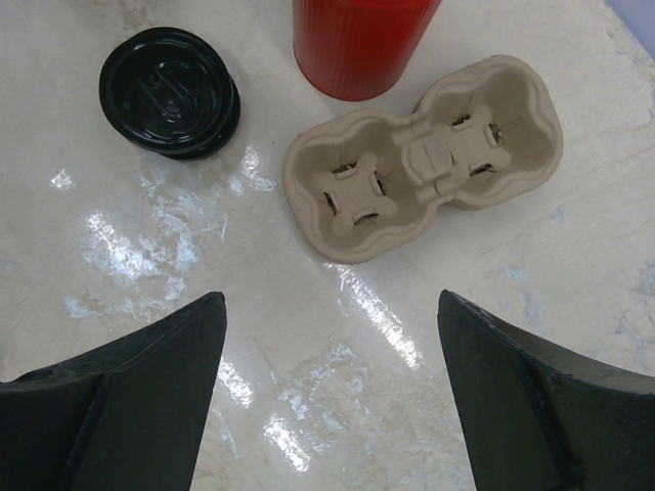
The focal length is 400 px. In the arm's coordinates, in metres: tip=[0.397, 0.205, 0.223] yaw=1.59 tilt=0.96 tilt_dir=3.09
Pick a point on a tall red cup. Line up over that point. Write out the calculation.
Tall red cup: at (353, 45)
Going straight down, the gripper lands at: (309, 290)
Offset right in the image ≈ 0.025 m
Offset up in the image ≈ 0.168 m
Image right, in the arm's axes = (cos(yaw), sin(yaw)) = (cos(1.59), sin(1.59)) = (-0.019, 1.000)
Image up, in the arm's axes = (-sin(yaw), cos(yaw)) = (-1.000, -0.019)
Move = offset right × image right + offset up × image up = 0.025 × (-0.019, 1.000) + 0.168 × (-1.000, -0.019) = (-0.168, 0.022) m
New position = tip + move = (0.397, 0.205) + (-0.168, 0.022) = (0.229, 0.227) m
Distance to move = √((-0.168)² + 0.022²) = 0.169 m
Already lined up (within 0.02 m)? 0.169 ≥ 0.02, so no
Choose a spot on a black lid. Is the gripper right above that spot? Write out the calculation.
Black lid: at (169, 94)
Going straight down, the gripper lands at: (309, 290)
Offset right in the image ≈ -0.110 m
Offset up in the image ≈ 0.150 m
Image right, in the arm's axes = (cos(yaw), sin(yaw)) = (cos(1.59), sin(1.59)) = (-0.019, 1.000)
Image up, in the arm's axes = (-sin(yaw), cos(yaw)) = (-1.000, -0.019)
Move = offset right × image right + offset up × image up = -0.110 × (-0.019, 1.000) + 0.150 × (-1.000, -0.019) = (-0.148, -0.113) m
New position = tip + move = (0.397, 0.205) + (-0.148, -0.113) = (0.249, 0.092) m
Distance to move = √((-0.148)² + (-0.113)²) = 0.186 m
Lined up (within 0.02 m)? 0.186 ≥ 0.02, so no
